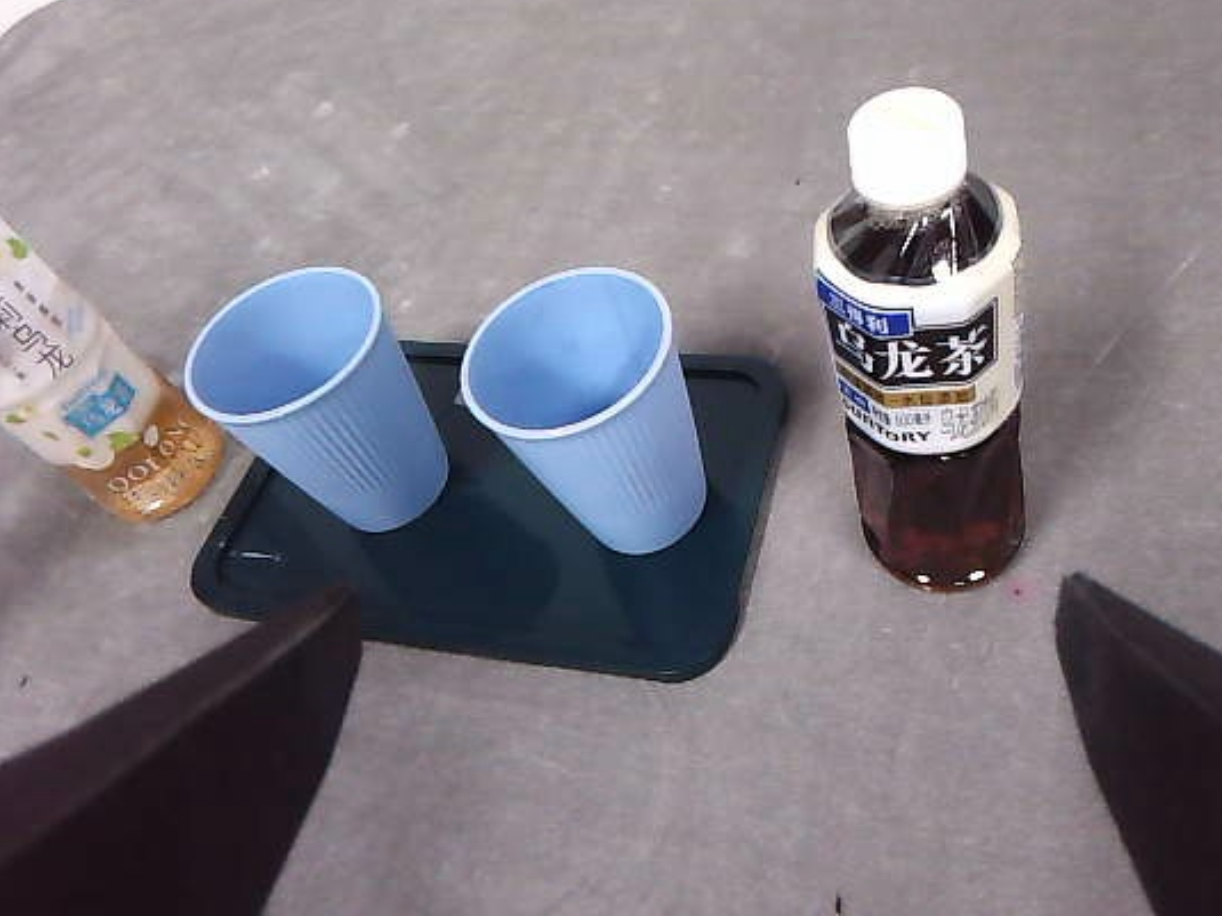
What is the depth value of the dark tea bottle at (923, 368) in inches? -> About 11.6 inches.
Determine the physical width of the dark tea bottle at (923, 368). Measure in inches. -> Just about 2.2 inches.
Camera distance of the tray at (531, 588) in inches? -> The tray at (531, 588) sits about 17.3 inches away.
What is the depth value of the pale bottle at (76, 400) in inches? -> Approximately 17.6 inches.
